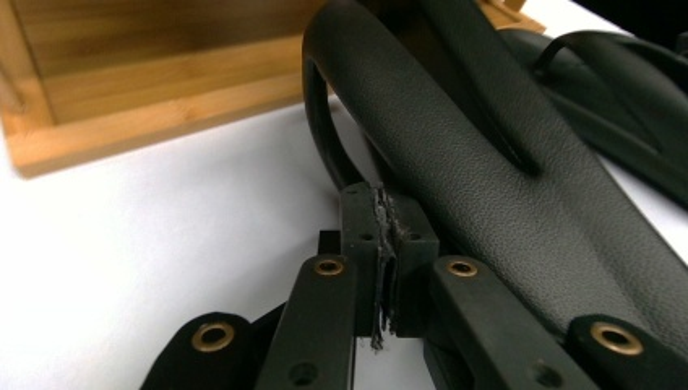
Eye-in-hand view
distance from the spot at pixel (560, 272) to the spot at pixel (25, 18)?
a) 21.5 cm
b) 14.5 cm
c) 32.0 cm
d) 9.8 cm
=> c)
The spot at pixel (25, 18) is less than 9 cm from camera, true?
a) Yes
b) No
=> b)
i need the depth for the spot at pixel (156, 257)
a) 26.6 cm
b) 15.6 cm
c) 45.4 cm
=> b)
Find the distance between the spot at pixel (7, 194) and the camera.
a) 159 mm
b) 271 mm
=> a)
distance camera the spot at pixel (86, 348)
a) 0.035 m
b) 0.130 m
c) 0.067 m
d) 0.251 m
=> b)
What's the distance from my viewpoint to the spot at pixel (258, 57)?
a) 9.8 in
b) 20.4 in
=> a)
